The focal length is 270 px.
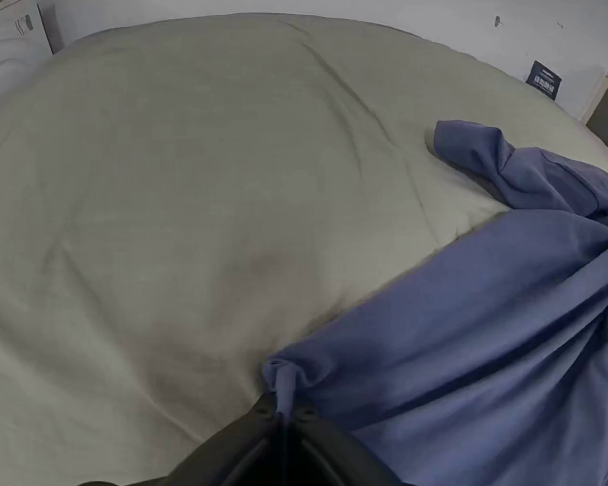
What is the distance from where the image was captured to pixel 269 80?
9.53 inches

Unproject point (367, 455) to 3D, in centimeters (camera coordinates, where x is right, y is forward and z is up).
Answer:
(1.9, 6.0, -5.9)

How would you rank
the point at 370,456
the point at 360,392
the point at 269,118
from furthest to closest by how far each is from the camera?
the point at 269,118 → the point at 360,392 → the point at 370,456

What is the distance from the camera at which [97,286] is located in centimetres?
11.6

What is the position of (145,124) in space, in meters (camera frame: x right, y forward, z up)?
(-0.129, 0.190, 0.105)

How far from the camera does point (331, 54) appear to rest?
318 millimetres

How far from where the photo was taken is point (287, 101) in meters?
0.21

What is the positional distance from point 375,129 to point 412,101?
0.319 ft

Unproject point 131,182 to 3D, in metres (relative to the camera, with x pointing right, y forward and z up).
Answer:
(-0.109, 0.150, 0.043)

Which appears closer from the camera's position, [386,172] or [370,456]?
[370,456]

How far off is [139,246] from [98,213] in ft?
0.15

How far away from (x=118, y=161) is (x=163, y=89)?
0.400 ft

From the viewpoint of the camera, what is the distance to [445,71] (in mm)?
386

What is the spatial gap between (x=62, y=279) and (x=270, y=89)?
0.22 meters

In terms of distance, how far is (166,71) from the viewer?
264 millimetres

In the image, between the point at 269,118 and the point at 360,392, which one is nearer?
the point at 360,392

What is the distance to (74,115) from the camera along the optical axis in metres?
0.21

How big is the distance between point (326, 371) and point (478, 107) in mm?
372

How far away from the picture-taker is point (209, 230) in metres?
0.14

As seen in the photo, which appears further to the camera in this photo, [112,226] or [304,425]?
[112,226]

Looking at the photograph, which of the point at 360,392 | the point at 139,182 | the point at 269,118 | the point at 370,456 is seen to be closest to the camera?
the point at 370,456

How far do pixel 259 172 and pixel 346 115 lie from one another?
10.0cm

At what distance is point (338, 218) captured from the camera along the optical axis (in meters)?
0.14
